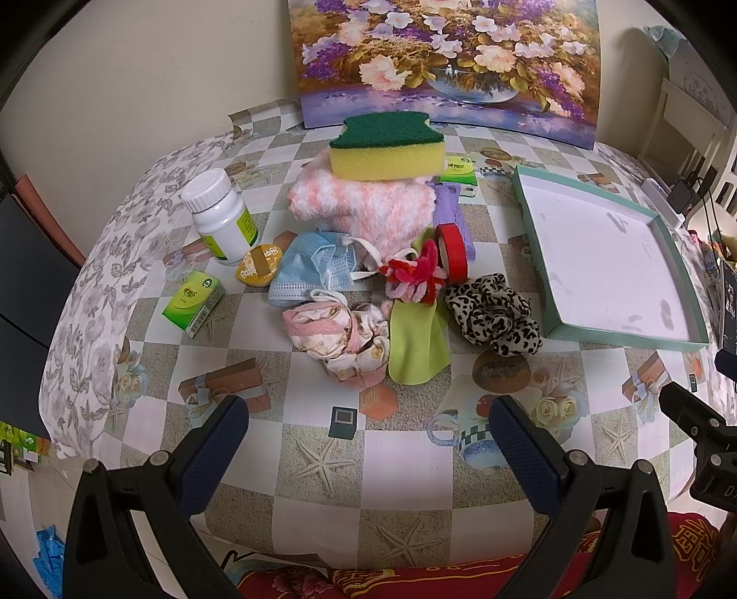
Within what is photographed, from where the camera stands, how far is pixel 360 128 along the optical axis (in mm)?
176

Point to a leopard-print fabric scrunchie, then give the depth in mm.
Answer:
(493,314), 207 mm

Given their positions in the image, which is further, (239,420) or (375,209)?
(375,209)

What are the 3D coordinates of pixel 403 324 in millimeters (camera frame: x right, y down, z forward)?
(27, 6, 213)

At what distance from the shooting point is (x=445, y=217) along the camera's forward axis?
10.30 inches

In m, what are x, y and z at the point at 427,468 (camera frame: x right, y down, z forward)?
(0.044, 0.112, 0.184)

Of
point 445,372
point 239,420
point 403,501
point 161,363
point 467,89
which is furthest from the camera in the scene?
point 467,89

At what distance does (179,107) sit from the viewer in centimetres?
43.8

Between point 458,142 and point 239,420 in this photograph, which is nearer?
point 239,420

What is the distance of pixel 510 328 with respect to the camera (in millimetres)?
200

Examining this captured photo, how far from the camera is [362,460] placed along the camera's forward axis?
7.57 inches

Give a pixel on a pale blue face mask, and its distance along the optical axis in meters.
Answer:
[313,267], 0.218 meters

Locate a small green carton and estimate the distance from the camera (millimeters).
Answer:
(194, 300), 247 millimeters

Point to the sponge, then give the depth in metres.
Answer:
(387,148), 0.153 metres

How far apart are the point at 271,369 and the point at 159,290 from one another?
21.2 cm

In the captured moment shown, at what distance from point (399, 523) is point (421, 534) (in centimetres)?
1.9

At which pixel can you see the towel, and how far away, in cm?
[369,208], 17.9 cm

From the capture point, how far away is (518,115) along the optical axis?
0.369 metres

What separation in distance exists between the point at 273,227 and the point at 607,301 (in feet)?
1.297

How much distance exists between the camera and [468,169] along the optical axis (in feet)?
0.987

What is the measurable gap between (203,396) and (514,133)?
61.5cm

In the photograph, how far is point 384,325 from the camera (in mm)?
216

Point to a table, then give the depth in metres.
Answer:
(323, 475), 0.188 metres
